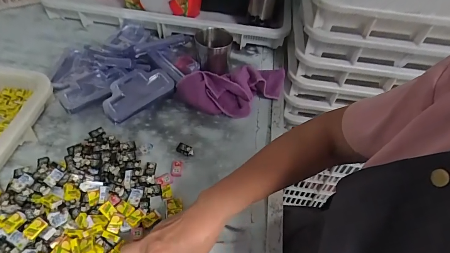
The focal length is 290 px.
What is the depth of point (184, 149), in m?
0.529
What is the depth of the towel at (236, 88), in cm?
61.9
